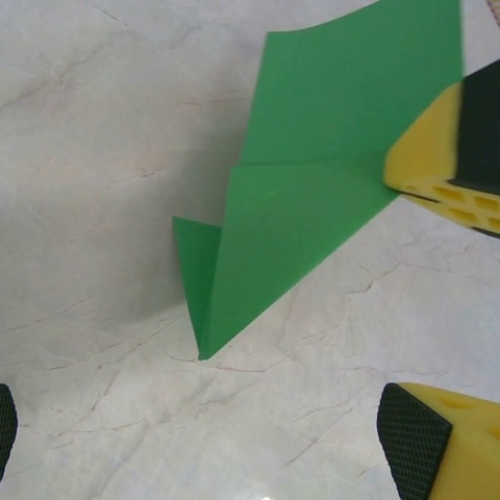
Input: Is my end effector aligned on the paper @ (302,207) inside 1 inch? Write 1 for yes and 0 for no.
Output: 0
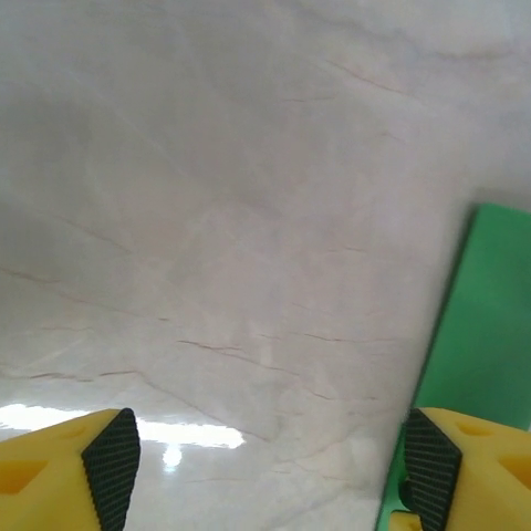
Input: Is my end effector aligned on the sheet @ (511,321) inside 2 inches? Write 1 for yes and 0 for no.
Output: 0
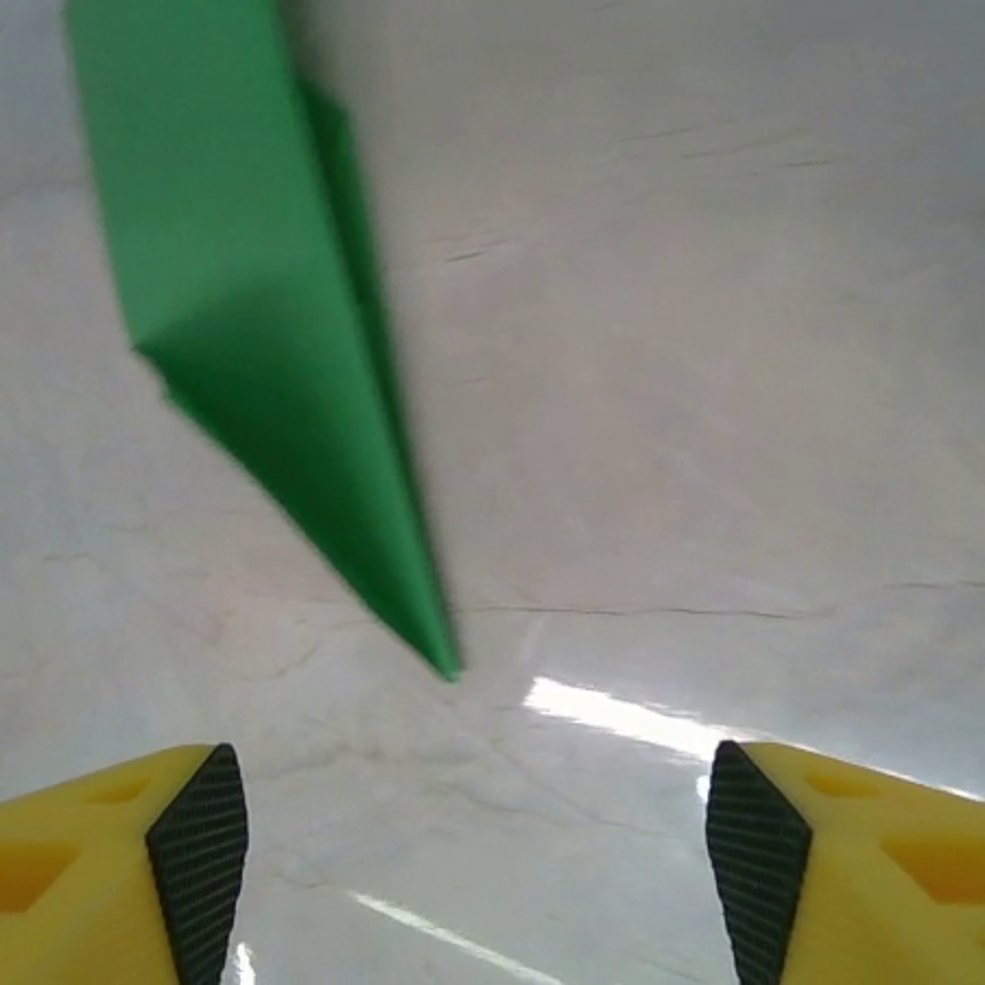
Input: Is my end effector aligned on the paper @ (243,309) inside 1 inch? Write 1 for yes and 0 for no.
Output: 0
